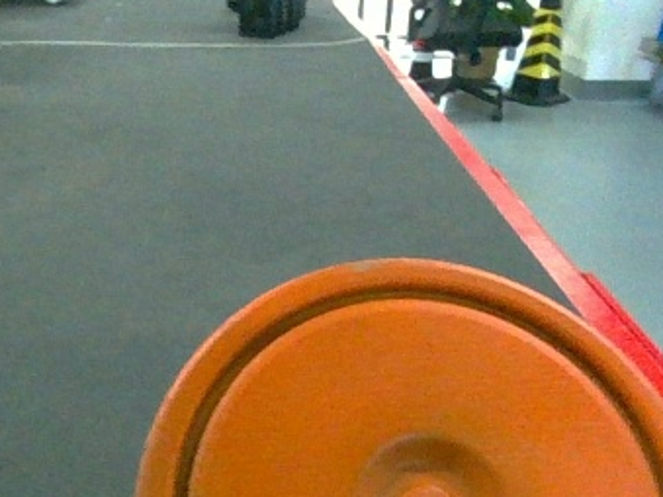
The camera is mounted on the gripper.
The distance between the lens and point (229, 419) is 2.6 inches.
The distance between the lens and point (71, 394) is 18.6 inches.
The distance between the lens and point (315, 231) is 29.1 inches.
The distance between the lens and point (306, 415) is 2.6 inches.
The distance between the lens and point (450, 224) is 30.6 inches.
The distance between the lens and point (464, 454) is 2.6 inches.
